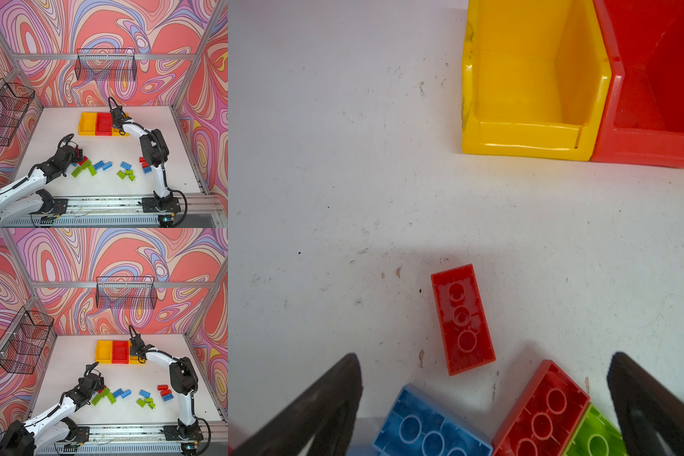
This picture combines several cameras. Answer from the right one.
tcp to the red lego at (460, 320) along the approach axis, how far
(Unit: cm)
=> 7.3 cm
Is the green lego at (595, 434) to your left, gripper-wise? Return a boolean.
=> false
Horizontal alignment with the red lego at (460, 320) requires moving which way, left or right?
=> left
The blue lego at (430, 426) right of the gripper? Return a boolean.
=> false
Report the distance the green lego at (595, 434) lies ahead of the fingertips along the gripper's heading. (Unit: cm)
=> 2.6 cm
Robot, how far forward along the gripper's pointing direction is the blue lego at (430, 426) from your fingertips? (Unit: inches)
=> 1.1 in
